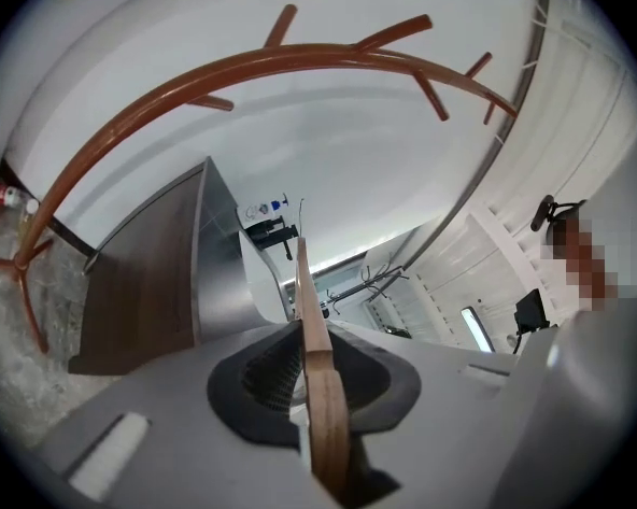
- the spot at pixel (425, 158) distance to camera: 28.6 inches.
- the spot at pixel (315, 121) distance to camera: 15.9 inches.
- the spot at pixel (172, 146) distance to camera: 11.2 inches.
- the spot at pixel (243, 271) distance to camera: 14.4 inches.
